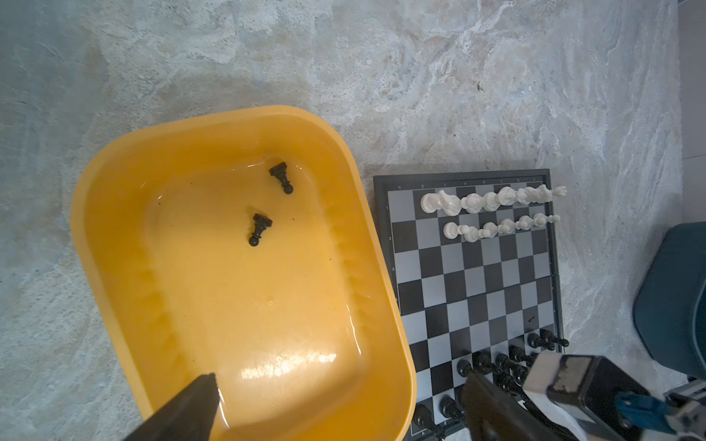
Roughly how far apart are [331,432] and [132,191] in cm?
22.6

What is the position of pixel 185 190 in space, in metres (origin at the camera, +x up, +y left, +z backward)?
(0.022, 0.131, -0.200)

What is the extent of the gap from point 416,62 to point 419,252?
0.639 ft

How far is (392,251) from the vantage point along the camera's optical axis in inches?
9.85

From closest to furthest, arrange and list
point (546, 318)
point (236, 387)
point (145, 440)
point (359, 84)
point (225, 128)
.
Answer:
1. point (145, 440)
2. point (225, 128)
3. point (236, 387)
4. point (359, 84)
5. point (546, 318)

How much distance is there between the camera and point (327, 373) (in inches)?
9.23

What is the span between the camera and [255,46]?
0.766ft

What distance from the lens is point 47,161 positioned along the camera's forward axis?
0.172 m

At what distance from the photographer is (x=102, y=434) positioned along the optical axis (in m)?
0.169

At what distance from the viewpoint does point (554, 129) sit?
0.391 m

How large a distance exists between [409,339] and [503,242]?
15.5 centimetres

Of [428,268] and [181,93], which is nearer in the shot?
[181,93]

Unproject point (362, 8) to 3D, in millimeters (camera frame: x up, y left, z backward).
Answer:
(199, -8, -278)

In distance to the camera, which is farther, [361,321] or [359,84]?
[359,84]

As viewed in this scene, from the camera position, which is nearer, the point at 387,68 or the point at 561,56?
the point at 387,68

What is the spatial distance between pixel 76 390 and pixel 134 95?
0.660 ft

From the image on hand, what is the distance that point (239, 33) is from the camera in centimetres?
22.9

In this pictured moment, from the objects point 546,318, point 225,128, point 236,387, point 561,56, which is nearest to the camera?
point 225,128

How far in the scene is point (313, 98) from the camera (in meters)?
0.251

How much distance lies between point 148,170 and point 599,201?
0.573 meters

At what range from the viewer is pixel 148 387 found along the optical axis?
5.23 inches

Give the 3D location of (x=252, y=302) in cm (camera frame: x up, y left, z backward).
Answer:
(-6.5, 8.5, -21.3)

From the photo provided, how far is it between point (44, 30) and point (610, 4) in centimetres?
70.8
